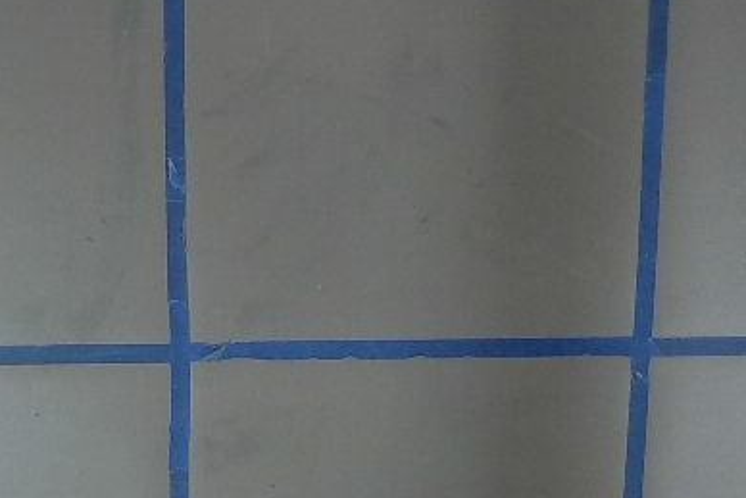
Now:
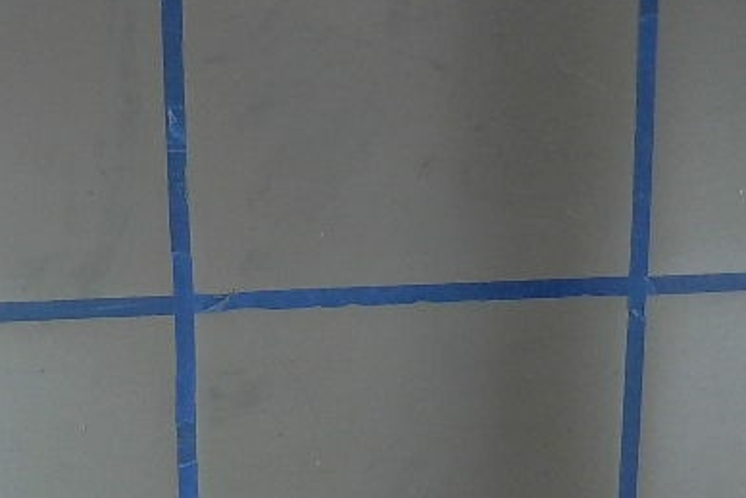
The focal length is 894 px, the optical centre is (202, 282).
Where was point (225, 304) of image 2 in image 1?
[221, 354]
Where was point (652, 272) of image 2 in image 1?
[657, 333]
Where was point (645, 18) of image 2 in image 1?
[651, 78]
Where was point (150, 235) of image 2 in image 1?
[148, 283]
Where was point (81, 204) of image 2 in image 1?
[81, 251]
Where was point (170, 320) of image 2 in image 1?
[166, 367]
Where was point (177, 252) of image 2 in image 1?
[175, 301]
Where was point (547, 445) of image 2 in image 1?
out of view
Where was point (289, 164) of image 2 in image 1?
[288, 216]
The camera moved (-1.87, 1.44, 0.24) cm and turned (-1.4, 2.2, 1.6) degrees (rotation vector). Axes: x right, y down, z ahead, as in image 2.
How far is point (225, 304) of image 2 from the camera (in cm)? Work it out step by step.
In image 1: (221, 354)
Lens distortion: small
Corrected for the turn = (221, 354) rotated by (1.4, -2.2, -1.6) degrees = (188, 332)
Parallax in x = 188 − 225 = -37 px
Pixels from centre = 188 − 202 = -14 px
Depth = (focal length × move right − pixels from centre × move ahead) / parallax = (894 × (-1.87) − (-14) × 0.24) / (-37) = (-1671.78 − (-3.36)) / (-37) = -1668.42 / (-37) = 45.1 cm
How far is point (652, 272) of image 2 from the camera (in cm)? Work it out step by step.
In image 1: (657, 333)
Lens distortion: small
Corrected for the turn = (657, 333) rotated by (1.4, -2.2, -1.6) degrees = (615, 298)
Parallax in x = 615 − 652 = -37 px
Pixels from centre = 615 − 202 = 413 px
Depth = (focal length × move right − pixels from centre × move ahead) / parallax = (894 × (-1.87) − 413 × 0.24) / (-37) = (-1671.78 − 99.12) / (-37) = -1770.9 / (-37) = 47.9 cm
